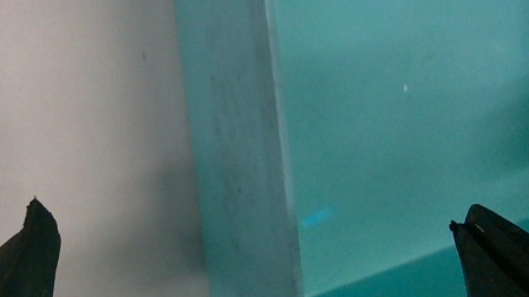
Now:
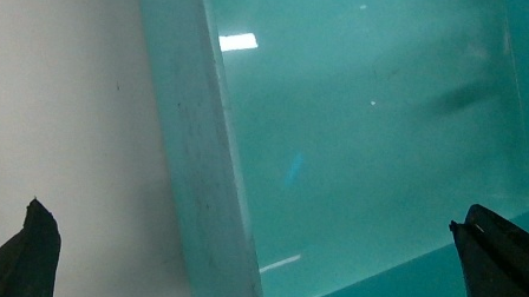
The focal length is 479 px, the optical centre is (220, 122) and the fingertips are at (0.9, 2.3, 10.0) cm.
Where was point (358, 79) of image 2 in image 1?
[394, 62]
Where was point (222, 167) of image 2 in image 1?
[264, 149]
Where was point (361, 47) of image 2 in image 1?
[399, 28]
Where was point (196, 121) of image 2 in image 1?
[234, 97]
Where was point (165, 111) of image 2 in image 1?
[194, 85]
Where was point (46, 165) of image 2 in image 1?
[65, 135]
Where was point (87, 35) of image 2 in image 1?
out of view
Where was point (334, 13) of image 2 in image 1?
out of view
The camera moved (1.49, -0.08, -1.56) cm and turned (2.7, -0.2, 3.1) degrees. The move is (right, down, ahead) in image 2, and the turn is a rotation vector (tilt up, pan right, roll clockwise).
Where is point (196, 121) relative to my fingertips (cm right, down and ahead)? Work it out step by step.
Match in image 1: (234, 97)
Lens distortion: small
With the camera's turn undone = (234, 97) rotated by (-2.7, 0.2, -3.1) degrees = (235, 119)
Parallax in x = 235 − 196 = 39 px
Pixels from centre = 235 − 220 = 15 px
Depth = (focal length × move right − pixels from centre × move ahead) ÷ parallax = (479 × 1.49 − 15 × (-1.56)) ÷ 39 = (713.71 − (-23.4)) ÷ 39 = 737.11 ÷ 39 = 18.9 cm
Right of the camera = (x − centre x) × depth ÷ focal length = (196 − 220) × 18.9 ÷ 479 = -0.9 cm
Down from the camera = (y − centre y) × depth ÷ focal length = (121 − 122) × 18.9 ÷ 479 = 0.0 cm
Offset = (right, down, depth) − fingertips = (-0.9, 0.0, 18.9) − (0.9, 2.3, 10.0) = (-1.8, -2.3, 8.9) cm
Between the fingers? no
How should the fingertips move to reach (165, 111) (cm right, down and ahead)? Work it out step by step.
Match in image 1: (194, 85)
Lens distortion: small
With the camera's turn undone = (194, 85) rotated by (-2.7, 0.2, -3.1) degrees = (194, 109)
Parallax in x = 194 − 165 = 29 px
Pixels from centre = 194 − 220 = -26 px
Depth = (focal length × move right − pixels from centre × move ahead) ÷ parallax = (479 × 1.49 − (-26) × (-1.56)) ÷ 29 = (713.71 − 40.56) ÷ 29 = 673.15 ÷ 29 = 23.2 cm
Right of the camera = (x − centre x) × depth ÷ focal length = (165 − 220) × 23.2 ÷ 479 = -2.7 cm
Down from the camera = (y − centre y) × depth ÷ focal length = (111 − 122) × 23.2 ÷ 479 = -0.5 cm
Offset = (right, down, depth) − fingertips = (-2.7, -0.5, 23.2) − (0.9, 2.3, 10.0) = (-3.6, -2.8, 13.2) cm
Between the fingers? no
